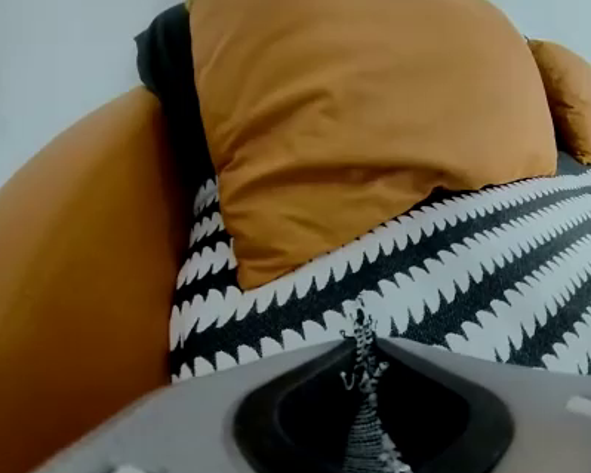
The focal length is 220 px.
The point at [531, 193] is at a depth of 20.5 cm.
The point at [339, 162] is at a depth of 17.4 cm.
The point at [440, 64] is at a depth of 15.6 cm.
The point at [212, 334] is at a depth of 18.0 cm.
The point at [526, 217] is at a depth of 18.2 cm.
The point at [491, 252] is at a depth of 16.5 cm.
